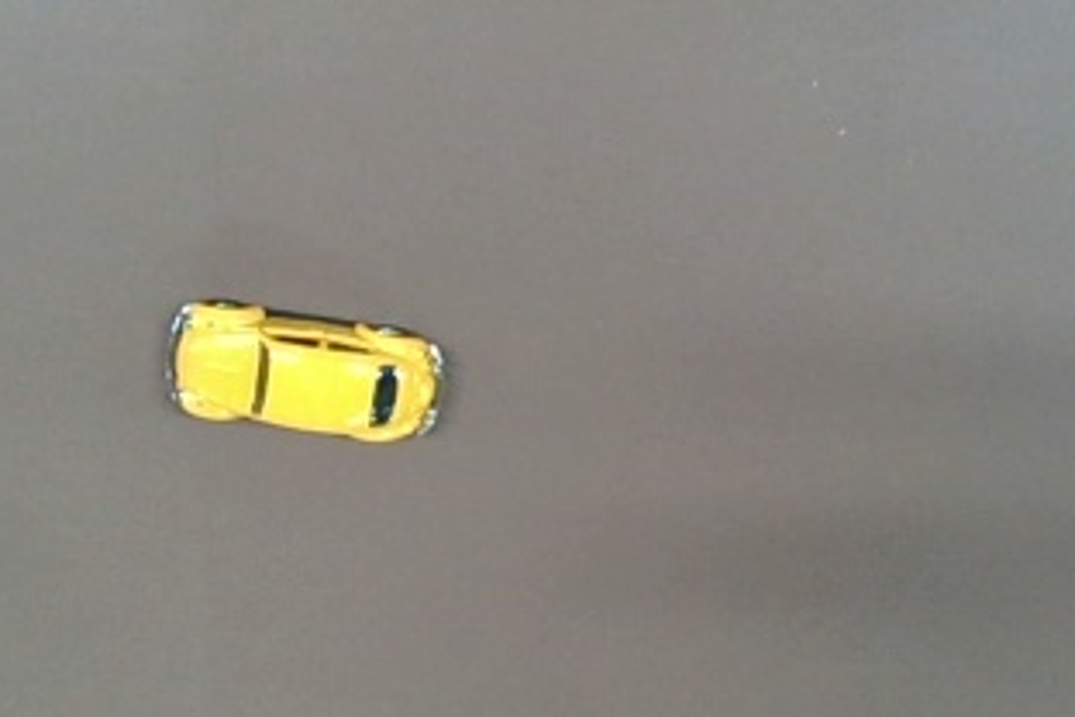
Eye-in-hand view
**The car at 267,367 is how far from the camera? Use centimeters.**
53.0 centimeters.

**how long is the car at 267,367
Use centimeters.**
11.0 centimeters.

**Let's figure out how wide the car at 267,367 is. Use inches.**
1.8 inches.

